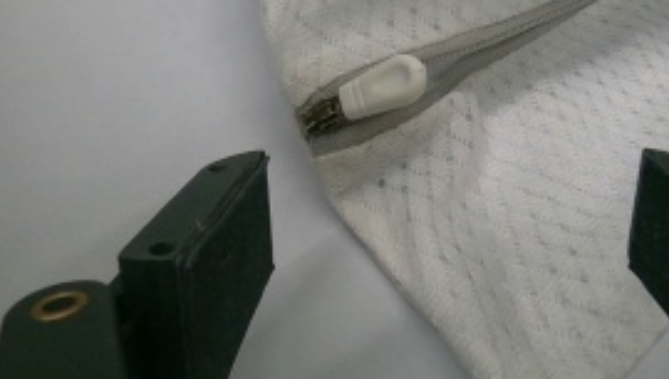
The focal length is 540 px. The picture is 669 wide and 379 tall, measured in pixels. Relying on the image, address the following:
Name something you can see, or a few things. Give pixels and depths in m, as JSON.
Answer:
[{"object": "bag", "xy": [514, 229], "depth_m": 0.128}]

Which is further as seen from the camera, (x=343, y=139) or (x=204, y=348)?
(x=343, y=139)

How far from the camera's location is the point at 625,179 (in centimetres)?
13.4

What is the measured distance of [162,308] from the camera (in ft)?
0.22

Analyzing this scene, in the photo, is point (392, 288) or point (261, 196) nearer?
point (261, 196)

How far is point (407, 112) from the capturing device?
0.13 metres

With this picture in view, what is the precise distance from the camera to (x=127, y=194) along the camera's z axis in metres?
0.14

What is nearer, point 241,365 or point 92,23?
point 241,365

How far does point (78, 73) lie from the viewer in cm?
15.8

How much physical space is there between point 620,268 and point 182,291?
102 mm

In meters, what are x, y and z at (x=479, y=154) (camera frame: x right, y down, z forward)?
(0.037, -0.009, 0.135)

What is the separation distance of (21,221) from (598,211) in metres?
0.14

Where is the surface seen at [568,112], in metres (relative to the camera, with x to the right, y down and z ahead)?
(0.066, -0.022, 0.144)

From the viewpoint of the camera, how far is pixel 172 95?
0.15 metres

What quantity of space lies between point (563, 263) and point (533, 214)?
0.01m

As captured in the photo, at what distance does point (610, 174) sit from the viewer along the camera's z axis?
135mm

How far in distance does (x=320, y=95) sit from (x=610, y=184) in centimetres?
7.8

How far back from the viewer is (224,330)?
7.8 centimetres
